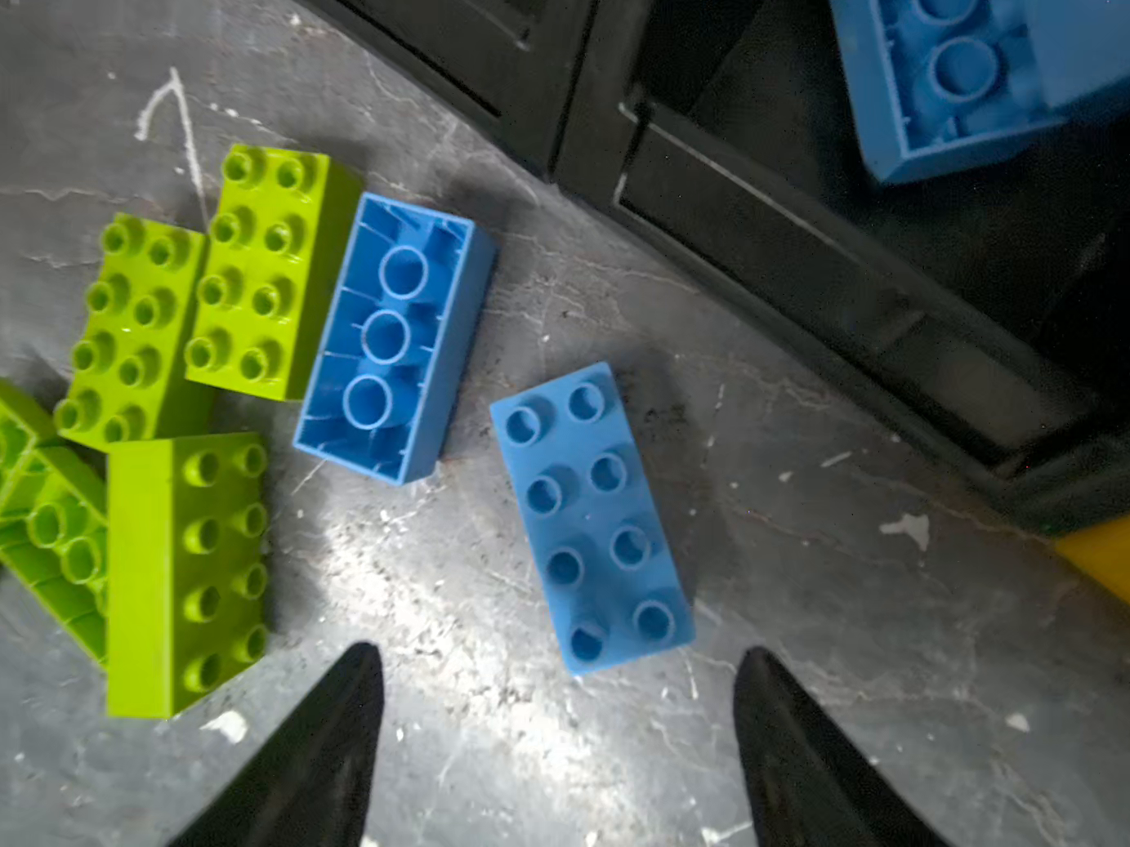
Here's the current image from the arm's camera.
**Question:** To get the green brick at (134, 399) onto the lime green lego at (287, 202), is the required image direction down or up?
**Answer:** up

**Question:** Give the horizontal direction the green brick at (134, 399) has to move in to be centred in the image.
**Answer:** right

**Question:** Pretend the robot grabs the lime green lego at (287, 202) and brings it to the blue brick at (565, 436). Does the gripper carry it left or right in the frame?
**Answer:** right

**Question:** From this view, does the blue brick at (565, 436) appear wider than 5 cm? True or false?
**Answer:** False.

**Question:** Which vertical direction in the image is the blue brick at (565, 436) from the lime green lego at (287, 202)? Answer up or down.
**Answer:** down

